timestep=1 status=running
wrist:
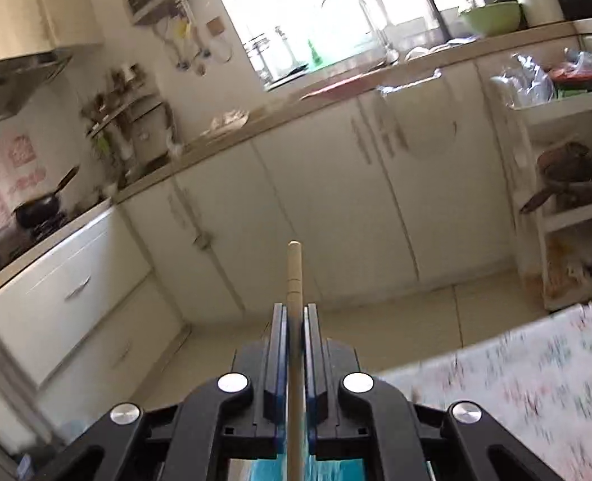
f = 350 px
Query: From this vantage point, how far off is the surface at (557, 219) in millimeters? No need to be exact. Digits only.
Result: 678
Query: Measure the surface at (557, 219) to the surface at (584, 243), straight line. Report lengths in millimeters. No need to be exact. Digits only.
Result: 208
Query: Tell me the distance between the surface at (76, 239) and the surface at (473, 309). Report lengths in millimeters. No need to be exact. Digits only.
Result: 1441
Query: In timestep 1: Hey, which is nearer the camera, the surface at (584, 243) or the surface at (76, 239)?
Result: surface at (584, 243)
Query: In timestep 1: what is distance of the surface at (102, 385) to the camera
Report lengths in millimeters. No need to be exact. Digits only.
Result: 1098
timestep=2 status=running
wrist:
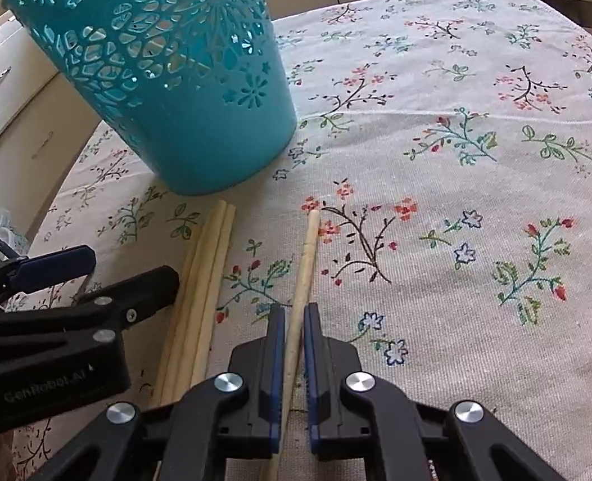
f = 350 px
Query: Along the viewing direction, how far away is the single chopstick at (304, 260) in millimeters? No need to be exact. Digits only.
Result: 149
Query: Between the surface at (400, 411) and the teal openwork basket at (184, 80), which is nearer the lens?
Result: surface at (400, 411)
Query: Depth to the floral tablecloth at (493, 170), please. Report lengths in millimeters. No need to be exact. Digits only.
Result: 143
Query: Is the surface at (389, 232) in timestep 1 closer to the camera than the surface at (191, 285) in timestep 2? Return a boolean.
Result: False
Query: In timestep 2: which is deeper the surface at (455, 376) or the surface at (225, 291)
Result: surface at (225, 291)
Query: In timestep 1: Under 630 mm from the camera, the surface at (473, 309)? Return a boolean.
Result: False
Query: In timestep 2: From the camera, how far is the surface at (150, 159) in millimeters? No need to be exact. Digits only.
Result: 179
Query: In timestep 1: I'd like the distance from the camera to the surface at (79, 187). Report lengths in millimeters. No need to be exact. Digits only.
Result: 1729
